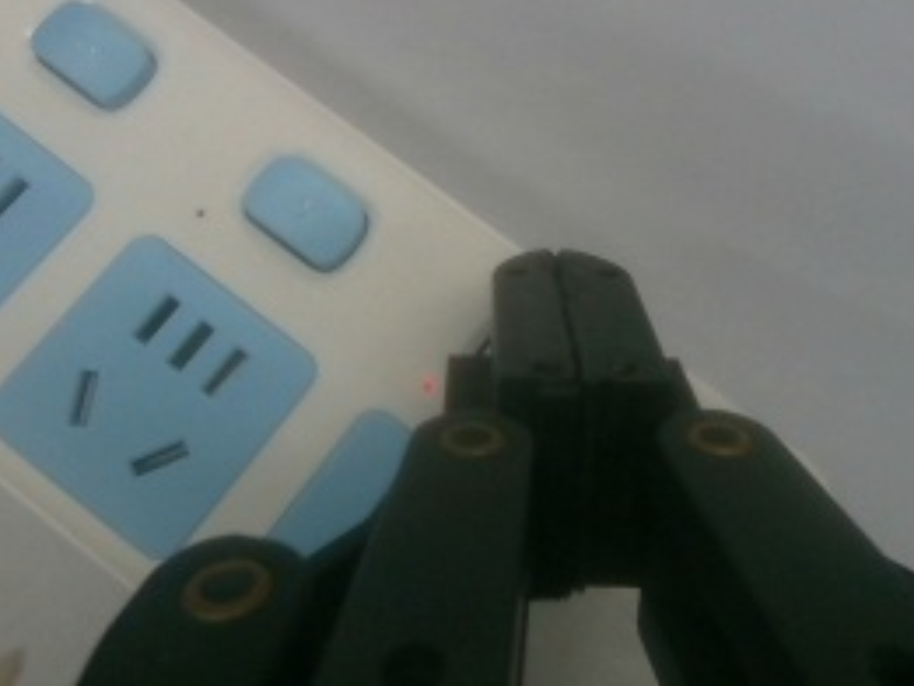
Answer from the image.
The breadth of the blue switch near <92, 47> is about 0.5 inches.
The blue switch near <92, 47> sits 4.5 inches from the camera.
